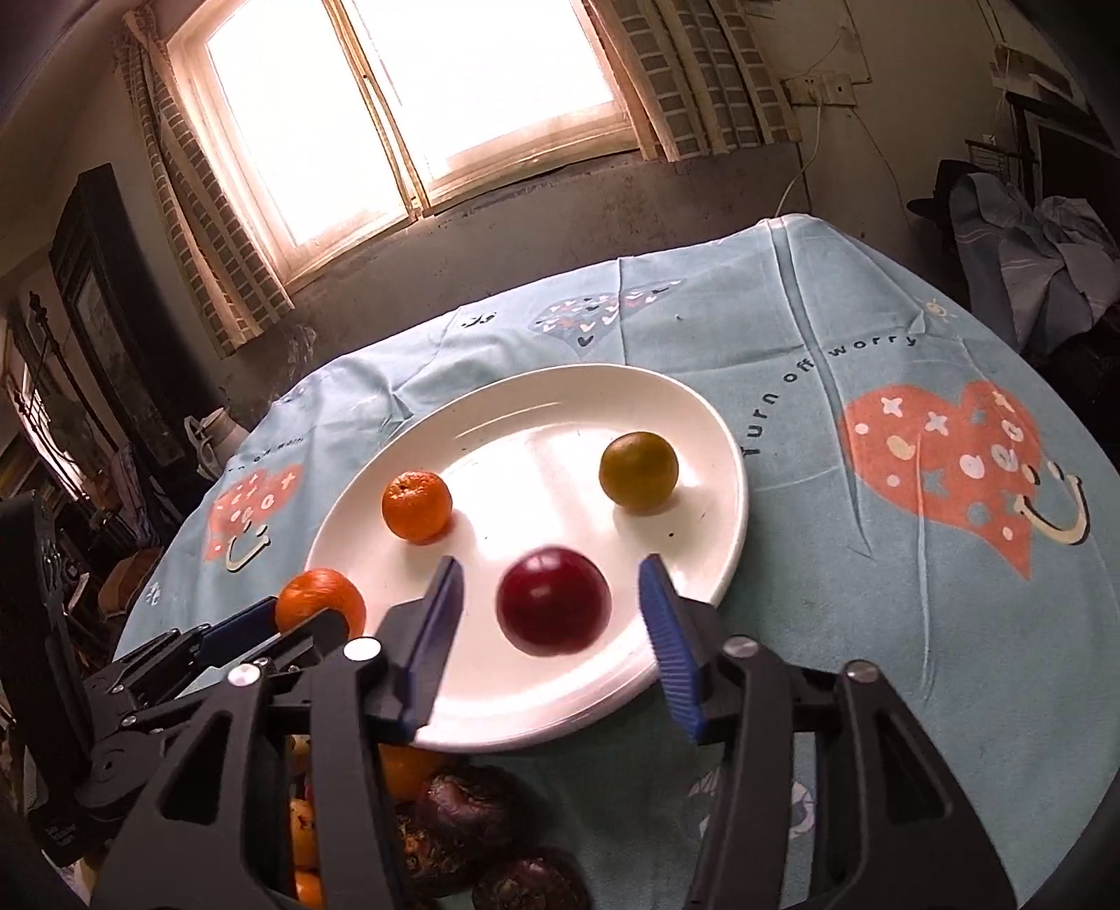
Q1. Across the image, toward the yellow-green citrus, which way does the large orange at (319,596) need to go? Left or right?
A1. Right

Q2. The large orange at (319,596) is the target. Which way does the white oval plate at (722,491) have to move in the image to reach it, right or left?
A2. Left

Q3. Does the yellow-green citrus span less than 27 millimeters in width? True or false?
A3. False

